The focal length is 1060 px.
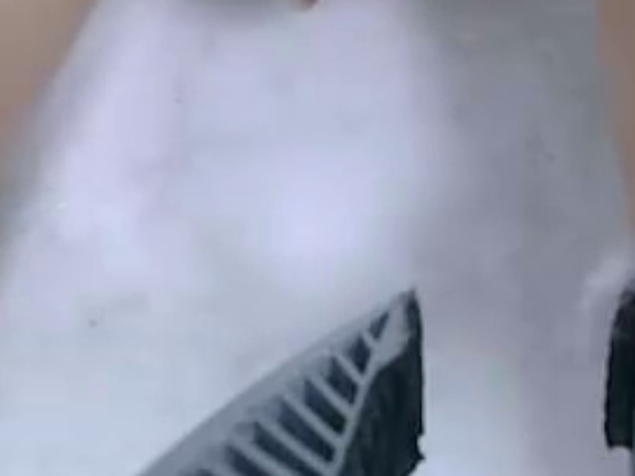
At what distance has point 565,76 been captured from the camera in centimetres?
15.9

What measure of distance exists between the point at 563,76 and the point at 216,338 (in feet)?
0.222

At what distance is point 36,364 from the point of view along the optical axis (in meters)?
0.180

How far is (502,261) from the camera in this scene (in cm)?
16.1

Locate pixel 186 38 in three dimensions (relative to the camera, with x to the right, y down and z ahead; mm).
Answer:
(-21, -32, 175)

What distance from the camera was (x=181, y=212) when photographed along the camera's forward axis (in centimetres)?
17.4

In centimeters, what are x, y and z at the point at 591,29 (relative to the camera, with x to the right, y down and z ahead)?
(4.2, -3.2, 15.9)

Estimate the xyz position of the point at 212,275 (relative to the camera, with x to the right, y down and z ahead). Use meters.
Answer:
(-0.016, 0.006, 0.173)

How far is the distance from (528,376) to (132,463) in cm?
6.3

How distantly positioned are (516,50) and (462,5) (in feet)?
0.037

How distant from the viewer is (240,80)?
0.172 m

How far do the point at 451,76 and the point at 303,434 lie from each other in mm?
71

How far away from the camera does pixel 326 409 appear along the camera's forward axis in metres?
0.117

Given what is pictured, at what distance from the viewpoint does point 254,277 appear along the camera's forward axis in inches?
6.73

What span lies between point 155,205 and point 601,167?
0.071m

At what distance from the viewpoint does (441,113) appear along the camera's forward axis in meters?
0.163

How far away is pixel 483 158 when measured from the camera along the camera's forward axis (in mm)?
162

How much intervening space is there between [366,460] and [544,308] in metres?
0.055
